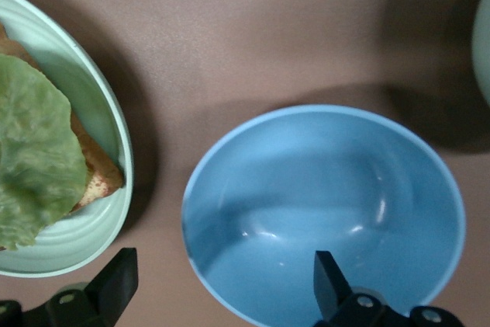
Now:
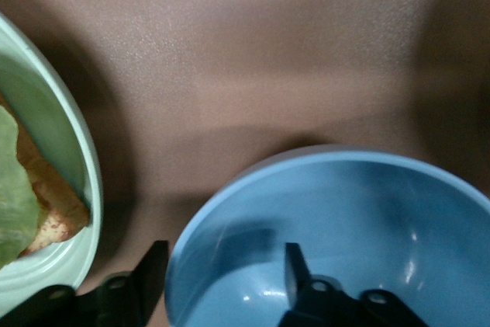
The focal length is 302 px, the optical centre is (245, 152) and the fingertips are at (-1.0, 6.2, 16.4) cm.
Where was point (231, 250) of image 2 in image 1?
[236, 203]
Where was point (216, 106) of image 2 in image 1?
[219, 84]
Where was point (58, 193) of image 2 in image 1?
[99, 159]
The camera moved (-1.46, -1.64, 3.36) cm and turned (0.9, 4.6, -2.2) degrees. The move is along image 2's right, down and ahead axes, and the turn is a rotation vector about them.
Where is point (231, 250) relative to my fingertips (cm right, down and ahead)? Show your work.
Match in image 1: (236, 203)
Lens distortion: small
With the camera's turn undone = (236, 203) rotated by (-0.9, -4.6, 2.2) degrees = (210, 207)
Parallax in y = 207 - 250 = -43 px
Pixels from centre = 207 - 152 = 55 px
Depth = (focal length * move down - pixels from centre * move ahead) / parallax = (302 * (-1.64) - 55 * 3.36) / (-43) = (-495.28 - 184.8) / (-43) = -680.08 / (-43) = 15.8 cm
Right of the camera = (x - centre x) * depth / focal length = (231 - 245) * 15.8 / 302 = -0.7 cm
Down from the camera = (y - centre y) * depth / focal length = (250 - 152) * 15.8 / 302 = 5.1 cm
Offset = (right, down, depth) - fingertips = (-0.7, 5.1, 15.8) - (-1.0, 6.2, 16.4) = (0.3, -1.1, -0.6) cm
Would the fingertips close on that exact spot? maybe
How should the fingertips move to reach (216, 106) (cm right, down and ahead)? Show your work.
Match in image 1: (219, 84)
Lens distortion: small
With the camera's turn undone = (219, 84) rotated by (-0.9, -4.6, 2.2) degrees = (197, 87)
Parallax in x = 197 - 216 = -19 px
Pixels from centre = 197 - 245 = -48 px
Depth = (focal length * move right - pixels from centre * move ahead) / parallax = (302 * (-1.46) - (-48) * 3.36) / (-19) = (-440.92 - (-161.28)) / (-19) = -279.64 / (-19) = 14.7 cm
Right of the camera = (x - centre x) * depth / focal length = (216 - 245) * 14.7 / 302 = -1.4 cm
Down from the camera = (y - centre y) * depth / focal length = (106 - 152) * 14.7 / 302 = -2.2 cm
Offset = (right, down, depth) - fingertips = (-1.4, -2.2, 14.7) - (-1.0, 6.2, 16.4) = (-0.4, -8.4, -1.7) cm
Would the fingertips close on that exact spot? no
